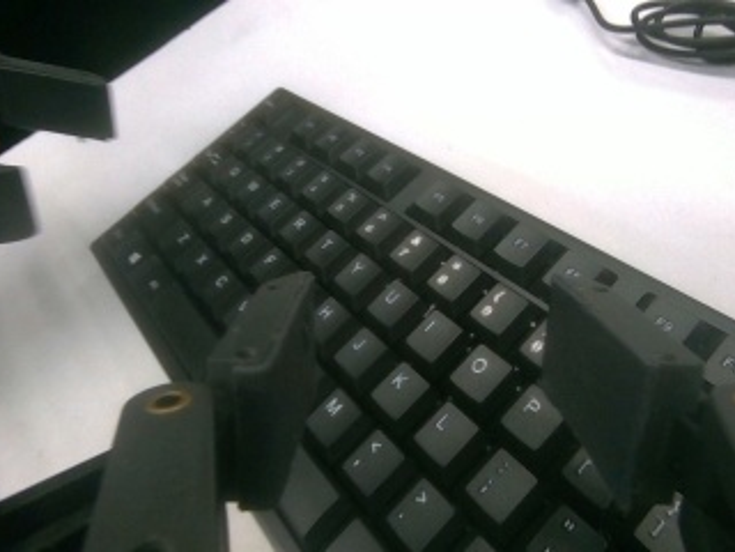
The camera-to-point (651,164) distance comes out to nineteen centimetres.
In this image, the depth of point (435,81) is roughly twenty-six centimetres.
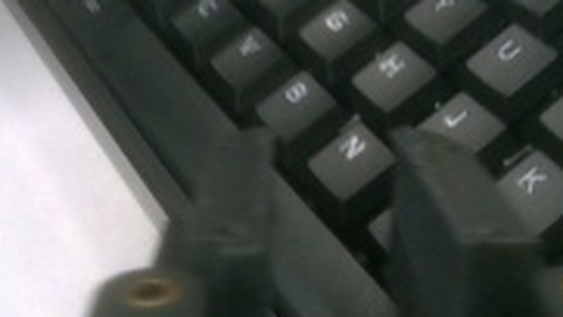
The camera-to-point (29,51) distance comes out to twenty centimetres.
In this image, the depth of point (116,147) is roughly eighteen centimetres.
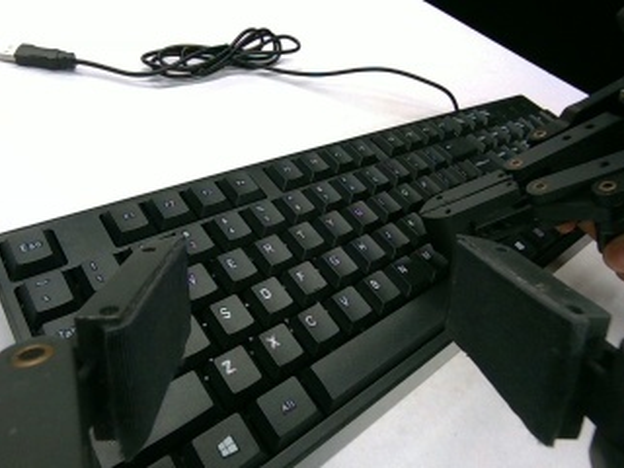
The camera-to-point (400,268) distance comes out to twenty centimetres.
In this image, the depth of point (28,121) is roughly twenty-three centimetres.
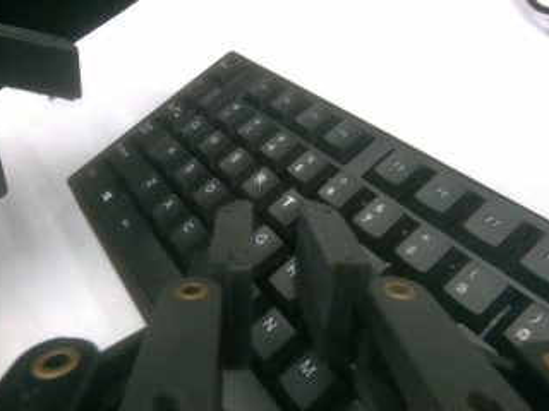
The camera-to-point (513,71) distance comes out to nineteen centimetres.
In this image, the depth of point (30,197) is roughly twenty-two centimetres.
